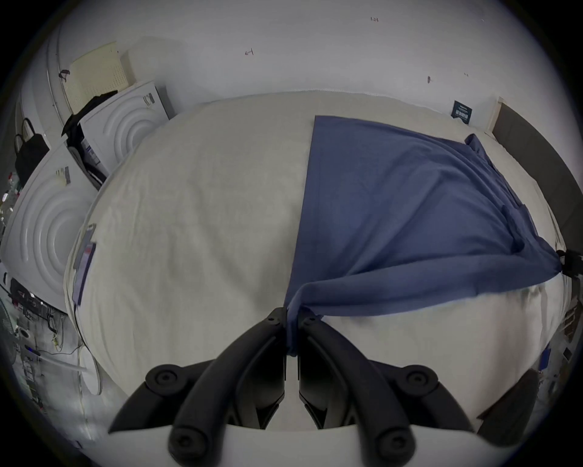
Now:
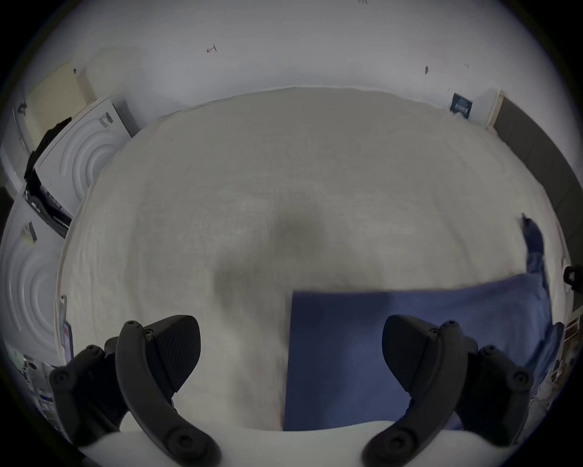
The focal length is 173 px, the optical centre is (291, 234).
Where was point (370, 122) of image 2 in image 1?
[361, 118]
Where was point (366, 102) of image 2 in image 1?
[361, 109]
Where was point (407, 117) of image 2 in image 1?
[387, 117]
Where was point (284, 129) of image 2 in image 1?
[311, 119]
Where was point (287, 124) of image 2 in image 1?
[313, 118]
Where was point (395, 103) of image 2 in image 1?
[381, 110]
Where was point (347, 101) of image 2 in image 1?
[348, 108]
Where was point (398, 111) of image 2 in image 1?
[382, 114]
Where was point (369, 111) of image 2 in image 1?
[361, 113]
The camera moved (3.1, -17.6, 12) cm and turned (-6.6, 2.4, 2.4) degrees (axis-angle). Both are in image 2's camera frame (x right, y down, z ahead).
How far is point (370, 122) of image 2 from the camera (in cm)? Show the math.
In image 1: (361, 118)
Lens distortion: too large to triangulate
Estimated depth ≈ 21.4 cm
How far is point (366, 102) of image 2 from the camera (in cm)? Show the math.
In image 1: (361, 109)
Lens distortion: too large to triangulate
Estimated depth ≈ 25.8 cm
